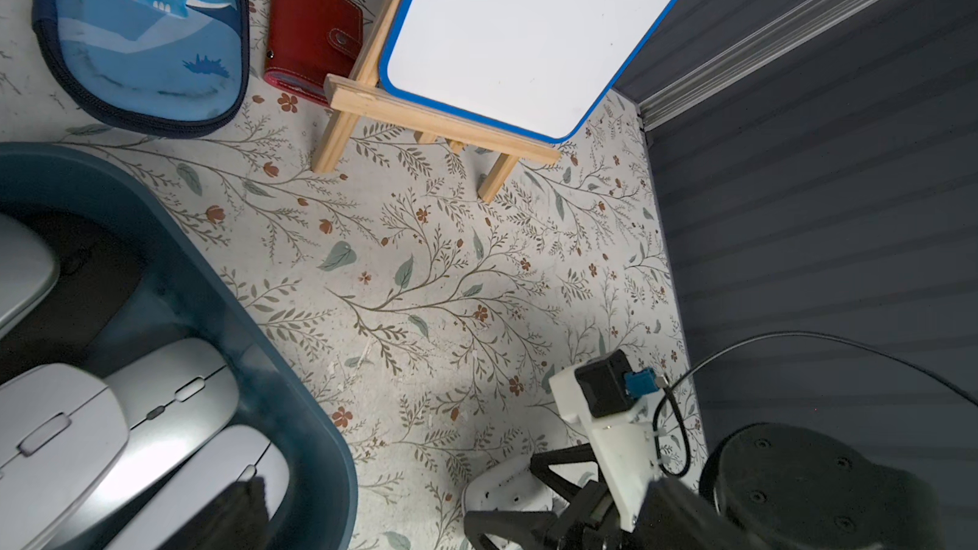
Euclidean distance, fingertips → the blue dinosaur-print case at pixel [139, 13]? ~31 cm
